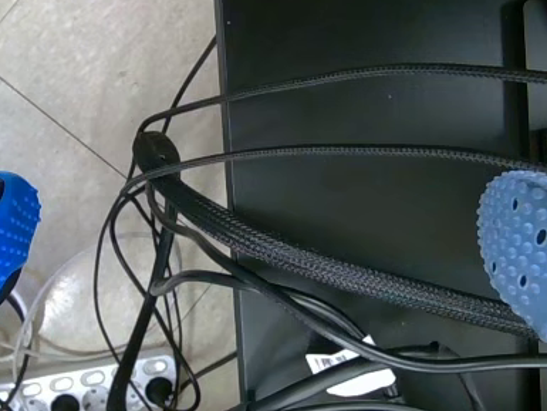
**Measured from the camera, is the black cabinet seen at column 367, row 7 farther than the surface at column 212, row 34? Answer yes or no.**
No.

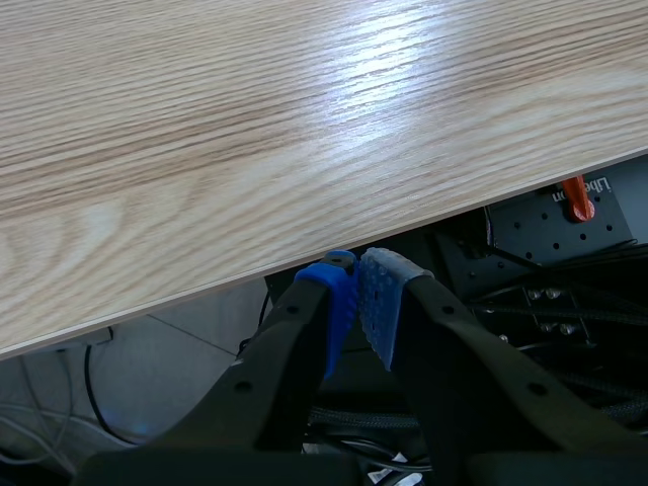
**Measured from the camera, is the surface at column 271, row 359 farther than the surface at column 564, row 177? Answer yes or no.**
No.

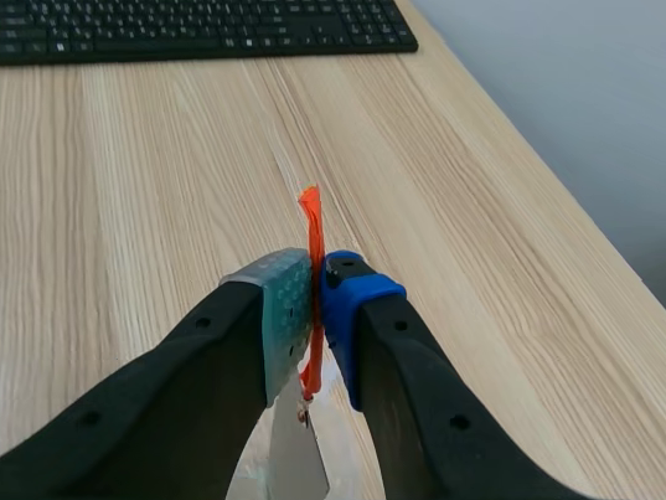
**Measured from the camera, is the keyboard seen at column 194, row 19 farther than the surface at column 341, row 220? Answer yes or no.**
Yes.

